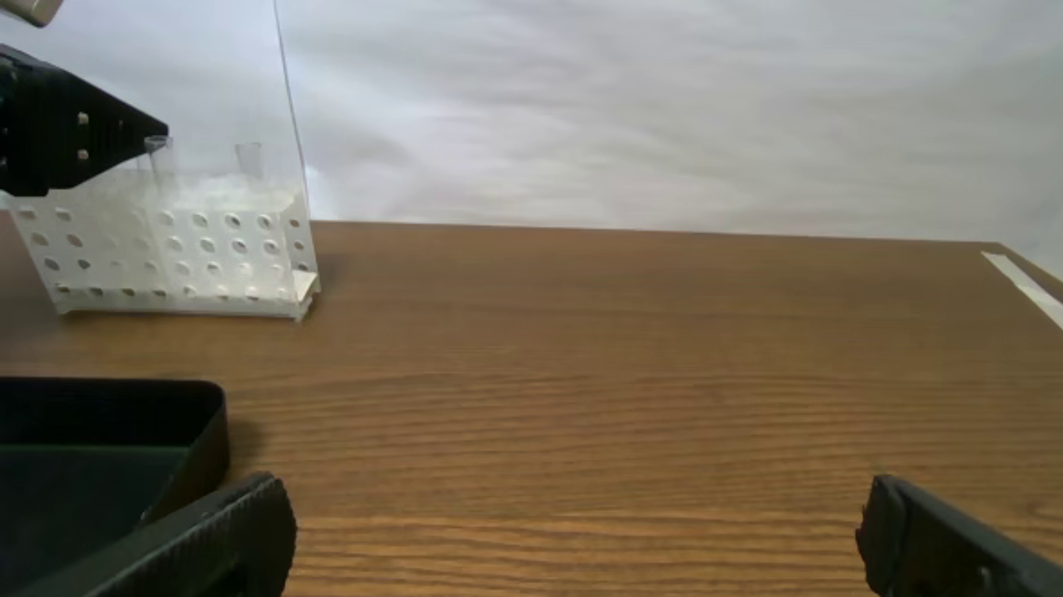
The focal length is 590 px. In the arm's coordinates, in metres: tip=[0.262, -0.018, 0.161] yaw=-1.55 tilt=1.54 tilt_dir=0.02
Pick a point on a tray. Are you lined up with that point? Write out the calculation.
Tray: at (100, 450)
Going straight down, the gripper lands: below the picture
Error right in the picture: about -0.260 m
Error up in the picture: about 0.175 m
Picture right, in the arm's axes = (cos(yaw), sin(yaw)) = (cos(-1.55), sin(-1.55)) = (0.021, -1.000)
Picture up, in the arm's axes = (-sin(yaw), cos(yaw)) = (1.000, 0.021)
Move = error right * picture right + error up * picture up = -0.260 * (0.021, -1.000) + 0.175 * (1.000, 0.021) = (0.170, 0.264) m
Goal = tip + move = (0.262, -0.018) + (0.170, 0.264) = (0.432, 0.246) m
Distance to move = sqrt(0.170^2 + 0.264^2) = 0.314 m
Lined up (within 0.02 m)? 0.314 >= 0.02, so no
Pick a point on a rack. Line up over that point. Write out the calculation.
Rack: at (172, 253)
Going straight down, the gripper lands: below the picture
Error right in the picture: about -0.291 m
Error up in the picture: about 0.320 m
Picture right, in the arm's axes = (cos(yaw), sin(yaw)) = (cos(-1.55), sin(-1.55)) = (0.021, -1.000)
Picture up, in the arm's axes = (-sin(yaw), cos(yaw)) = (1.000, 0.021)
Move = error right * picture right + error up * picture up = -0.291 * (0.021, -1.000) + 0.320 * (1.000, 0.021) = (0.314, 0.298) m
Goal = tip + move = (0.262, -0.018) + (0.314, 0.298) = (0.576, 0.280) m
Distance to move = sqrt(0.314^2 + 0.298^2) = 0.433 m
Already lined up (within 0.02 m)? 0.433 >= 0.02, so no
